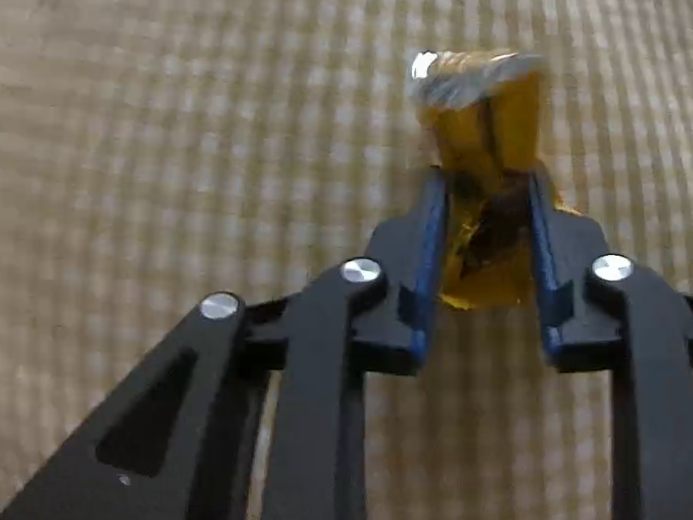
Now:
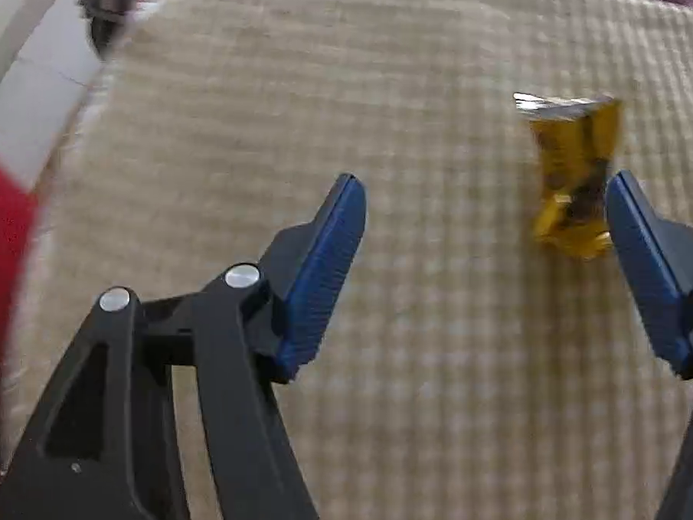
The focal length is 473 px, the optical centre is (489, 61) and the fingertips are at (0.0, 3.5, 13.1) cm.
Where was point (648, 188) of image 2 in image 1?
[579, 203]
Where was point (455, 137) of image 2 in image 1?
[323, 144]
